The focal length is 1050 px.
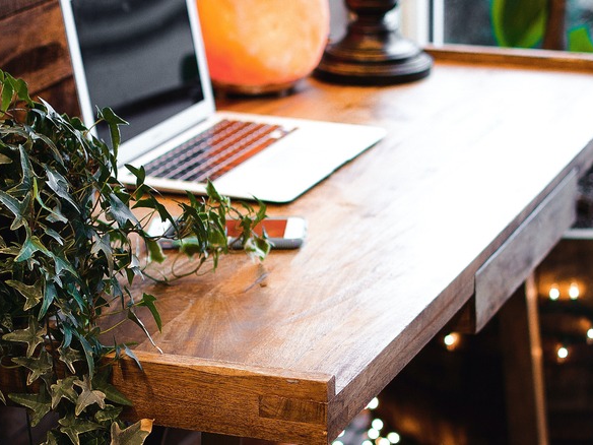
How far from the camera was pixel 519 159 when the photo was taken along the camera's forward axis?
1.47m

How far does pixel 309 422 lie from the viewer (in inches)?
35.4

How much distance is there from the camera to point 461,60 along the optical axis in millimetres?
2033

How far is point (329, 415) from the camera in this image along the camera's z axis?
89cm

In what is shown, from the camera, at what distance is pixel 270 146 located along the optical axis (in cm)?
154

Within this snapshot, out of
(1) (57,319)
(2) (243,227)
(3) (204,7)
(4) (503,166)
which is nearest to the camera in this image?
(1) (57,319)

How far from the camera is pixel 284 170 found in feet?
4.73

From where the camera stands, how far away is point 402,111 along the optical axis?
1.74 meters

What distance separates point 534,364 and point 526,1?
104cm

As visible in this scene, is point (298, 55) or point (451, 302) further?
point (298, 55)

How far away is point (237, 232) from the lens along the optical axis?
121 centimetres

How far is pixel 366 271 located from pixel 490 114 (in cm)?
63

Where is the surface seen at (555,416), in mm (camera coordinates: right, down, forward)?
(490, 365, 1980)

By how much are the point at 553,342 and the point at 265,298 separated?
0.98 metres

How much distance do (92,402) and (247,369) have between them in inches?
5.5

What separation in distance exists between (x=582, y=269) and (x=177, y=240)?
96 cm

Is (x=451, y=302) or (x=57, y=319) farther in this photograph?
(x=451, y=302)

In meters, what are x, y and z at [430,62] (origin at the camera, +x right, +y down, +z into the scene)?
(0.25, -0.30, 1.94)

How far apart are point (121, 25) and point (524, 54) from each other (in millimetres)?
845

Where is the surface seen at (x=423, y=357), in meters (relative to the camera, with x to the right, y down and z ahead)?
(0.23, 0.25, 1.91)

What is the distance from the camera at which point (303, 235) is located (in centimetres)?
122

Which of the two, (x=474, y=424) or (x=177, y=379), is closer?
(x=177, y=379)

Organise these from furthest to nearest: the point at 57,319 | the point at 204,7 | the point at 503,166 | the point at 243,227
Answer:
1. the point at 204,7
2. the point at 503,166
3. the point at 243,227
4. the point at 57,319
